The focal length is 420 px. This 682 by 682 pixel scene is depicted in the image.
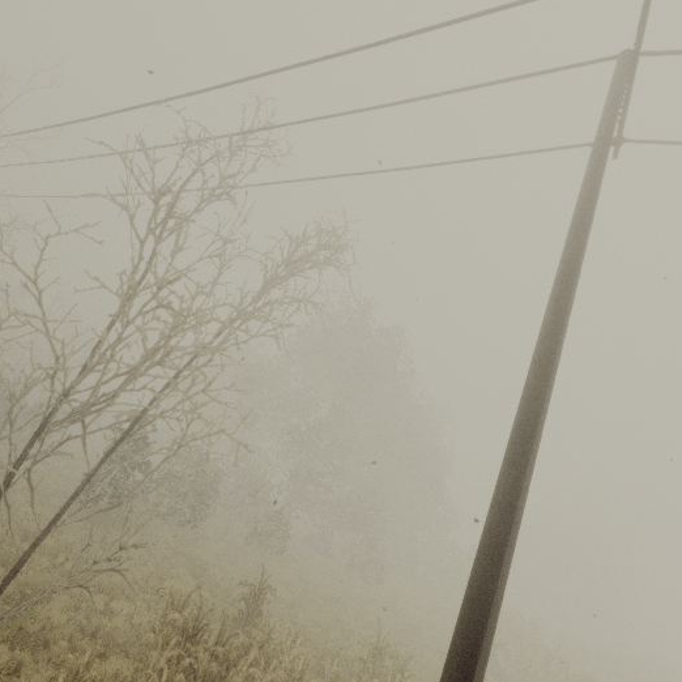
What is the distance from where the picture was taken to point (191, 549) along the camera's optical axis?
1632 centimetres

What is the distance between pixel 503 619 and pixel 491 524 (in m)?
27.8

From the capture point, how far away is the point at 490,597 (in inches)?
158

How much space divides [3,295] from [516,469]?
1339 inches

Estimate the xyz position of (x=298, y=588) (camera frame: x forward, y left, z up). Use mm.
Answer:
(16695, 1796, -10229)

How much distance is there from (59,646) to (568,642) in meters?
32.5

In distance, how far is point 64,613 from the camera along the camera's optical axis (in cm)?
811

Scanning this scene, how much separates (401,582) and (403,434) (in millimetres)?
11086

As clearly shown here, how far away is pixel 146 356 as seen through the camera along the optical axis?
7601 mm

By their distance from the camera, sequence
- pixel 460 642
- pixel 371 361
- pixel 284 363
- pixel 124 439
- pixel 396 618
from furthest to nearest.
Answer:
pixel 284 363 → pixel 371 361 → pixel 396 618 → pixel 124 439 → pixel 460 642

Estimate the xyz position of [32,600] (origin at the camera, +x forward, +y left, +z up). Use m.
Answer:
(6.03, 4.84, -4.07)

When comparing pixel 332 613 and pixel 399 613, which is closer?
pixel 332 613

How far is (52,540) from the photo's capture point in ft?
34.7

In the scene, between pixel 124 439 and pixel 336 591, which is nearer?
pixel 124 439

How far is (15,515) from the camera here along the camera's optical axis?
1149 centimetres

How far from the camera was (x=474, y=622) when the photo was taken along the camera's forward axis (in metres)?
3.92

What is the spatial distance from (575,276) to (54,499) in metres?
16.7

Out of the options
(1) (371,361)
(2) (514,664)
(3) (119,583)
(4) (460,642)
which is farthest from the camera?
(1) (371,361)

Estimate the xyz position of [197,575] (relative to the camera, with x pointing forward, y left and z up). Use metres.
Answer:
(13.01, 4.70, -7.68)

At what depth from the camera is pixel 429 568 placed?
34643 mm

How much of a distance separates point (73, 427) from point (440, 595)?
3496cm

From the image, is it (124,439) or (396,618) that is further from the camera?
(396,618)
